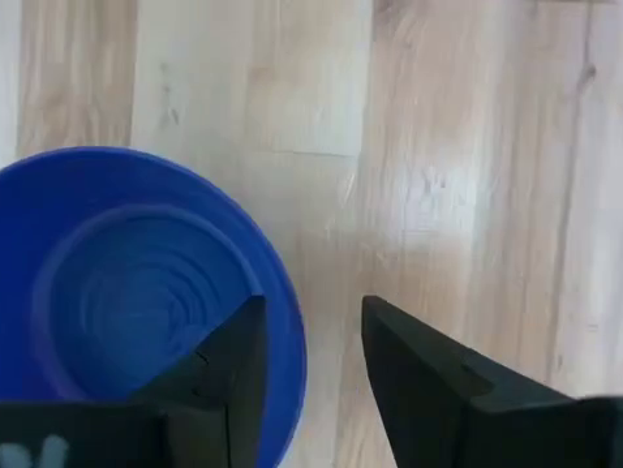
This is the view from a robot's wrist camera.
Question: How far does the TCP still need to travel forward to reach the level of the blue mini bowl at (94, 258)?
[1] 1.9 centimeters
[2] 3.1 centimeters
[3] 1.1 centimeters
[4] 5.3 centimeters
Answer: 4

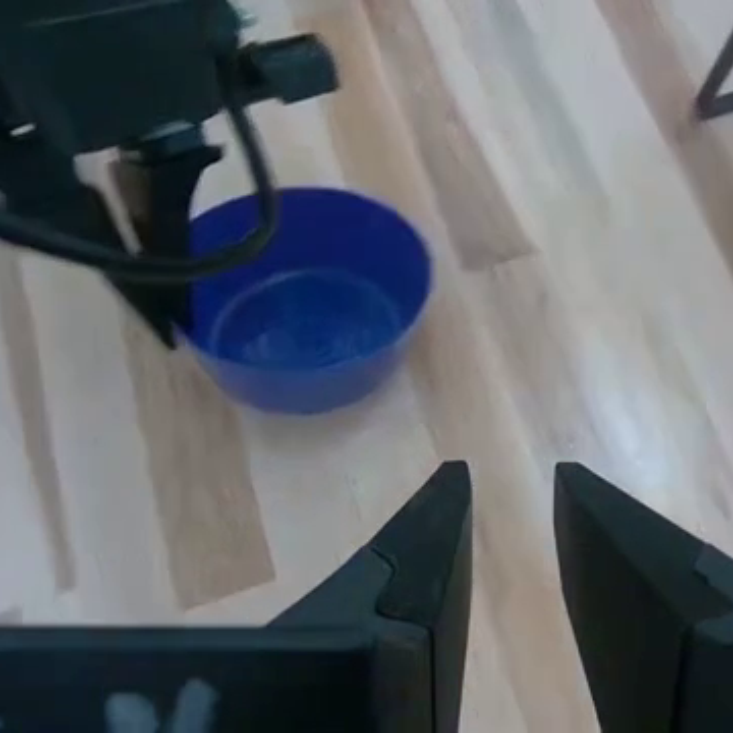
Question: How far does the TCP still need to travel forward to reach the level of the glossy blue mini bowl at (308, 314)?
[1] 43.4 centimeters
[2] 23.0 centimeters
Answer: 2

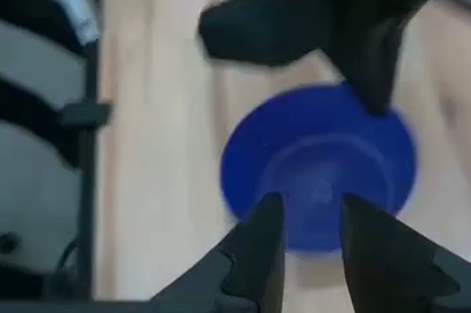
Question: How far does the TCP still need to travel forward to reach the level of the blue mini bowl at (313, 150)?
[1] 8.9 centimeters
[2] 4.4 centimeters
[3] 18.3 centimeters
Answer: 3

